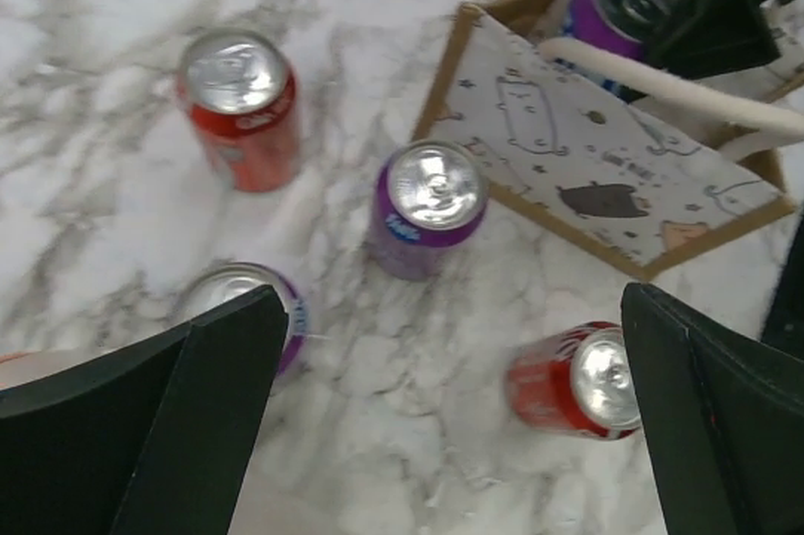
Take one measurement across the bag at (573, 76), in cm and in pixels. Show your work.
True size: about 20.6 cm
Edges: (456, 16), (782, 184)
Size in the image = sqrt((782 - 456)^2 + (184 - 16)^2) = 367 px
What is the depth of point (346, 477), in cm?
36.9
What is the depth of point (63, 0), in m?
0.42
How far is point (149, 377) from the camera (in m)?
0.09
